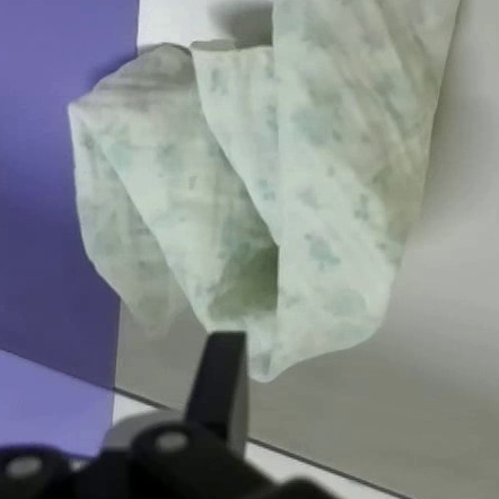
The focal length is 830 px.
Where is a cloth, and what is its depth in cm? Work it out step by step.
Pixel: (252, 150)
Edge pixels: (115, 73), (429, 134)
Size in the image = √((429 − 115)² + (134 − 73)²) = 320 px
Actual size ≈ 12.5 cm
Distance = focal length × actual size / size in the image = 830 × 12.5 / 320 = 32.4 cm
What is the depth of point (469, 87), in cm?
35.1
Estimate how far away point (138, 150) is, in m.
0.313
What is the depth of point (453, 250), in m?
0.396
